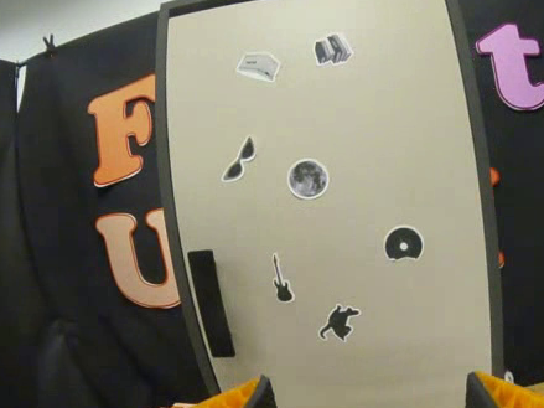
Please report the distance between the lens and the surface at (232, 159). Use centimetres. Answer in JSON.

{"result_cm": 37.2}

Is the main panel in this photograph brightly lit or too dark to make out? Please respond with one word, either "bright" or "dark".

Bright

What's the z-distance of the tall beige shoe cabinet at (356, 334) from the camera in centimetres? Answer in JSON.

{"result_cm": 35.9}

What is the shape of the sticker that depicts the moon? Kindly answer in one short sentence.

The moon sticker is round.

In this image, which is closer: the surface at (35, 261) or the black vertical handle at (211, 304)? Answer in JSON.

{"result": "black vertical handle at (211, 304)"}

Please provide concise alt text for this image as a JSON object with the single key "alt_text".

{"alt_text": "A beige panel with a dark frame, decorated with black, white and grey stickers, in front of black fabric with large colourful letters."}

